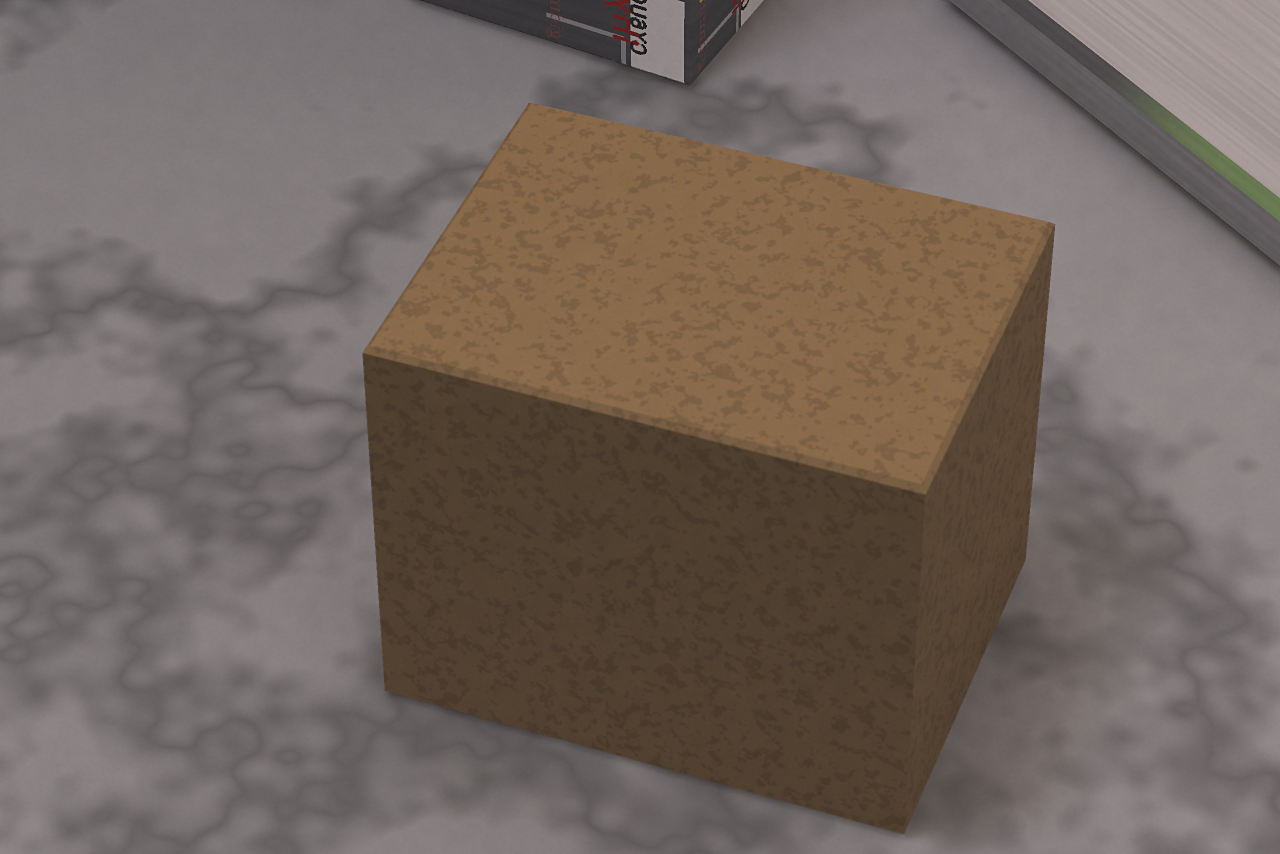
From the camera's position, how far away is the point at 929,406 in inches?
19.29

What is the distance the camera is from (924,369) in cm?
49.5

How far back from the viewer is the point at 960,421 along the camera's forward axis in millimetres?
489

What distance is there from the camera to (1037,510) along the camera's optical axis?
0.569m

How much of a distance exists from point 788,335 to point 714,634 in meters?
0.041

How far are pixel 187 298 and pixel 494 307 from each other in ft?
0.373

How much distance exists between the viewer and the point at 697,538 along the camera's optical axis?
0.499 meters

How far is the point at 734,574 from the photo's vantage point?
50.0cm

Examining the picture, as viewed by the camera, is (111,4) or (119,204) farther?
(111,4)

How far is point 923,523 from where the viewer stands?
0.482 meters

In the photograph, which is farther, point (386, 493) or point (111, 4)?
point (111, 4)

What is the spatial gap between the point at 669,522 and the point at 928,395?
0.122 feet

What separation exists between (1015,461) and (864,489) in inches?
2.21

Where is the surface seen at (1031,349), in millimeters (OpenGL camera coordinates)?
(53, 10, -524)

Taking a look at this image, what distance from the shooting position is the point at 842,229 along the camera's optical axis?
51.7 cm

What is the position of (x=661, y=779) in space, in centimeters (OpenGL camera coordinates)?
(0.3, -4.8, -52.9)
